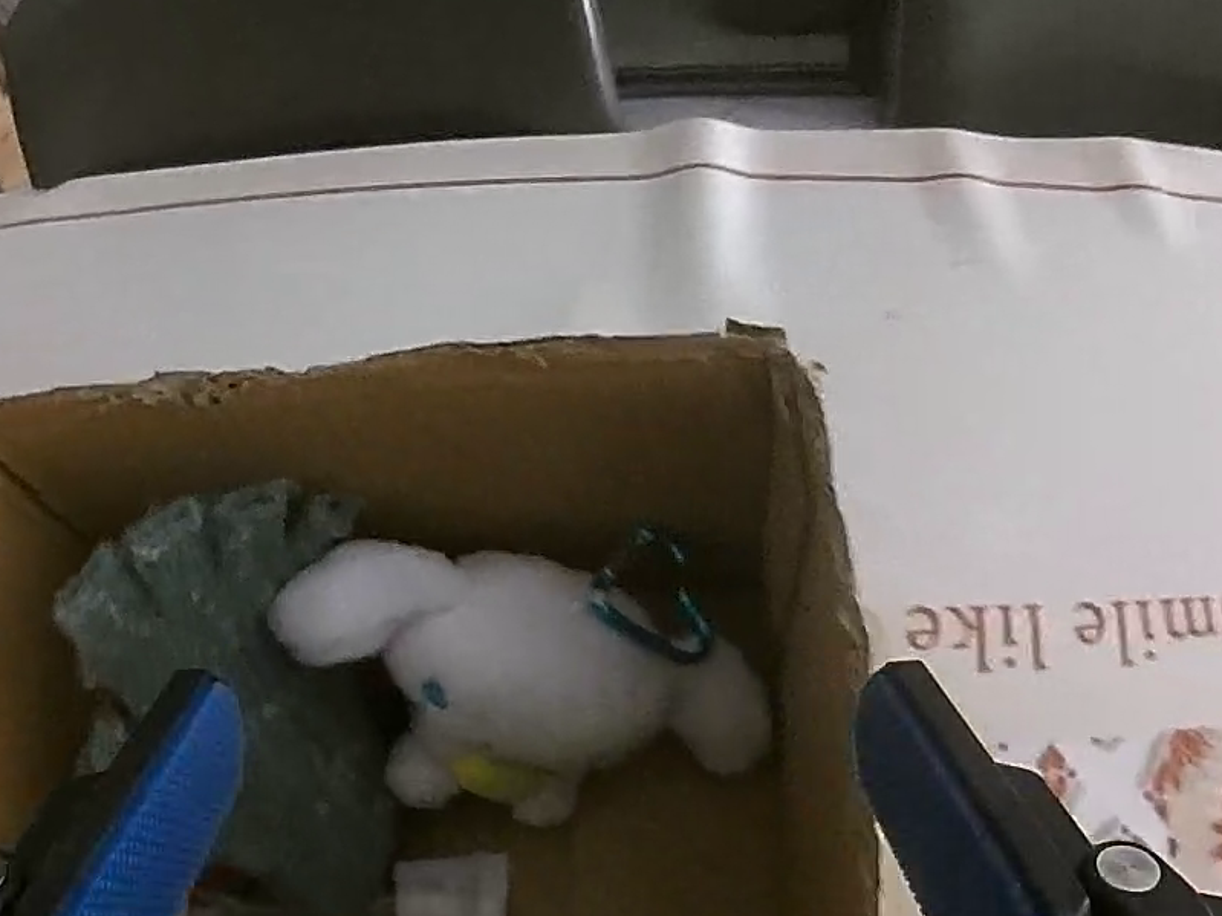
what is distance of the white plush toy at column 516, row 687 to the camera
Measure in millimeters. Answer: about 237 millimeters
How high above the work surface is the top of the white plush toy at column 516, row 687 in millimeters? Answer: about 102 millimeters
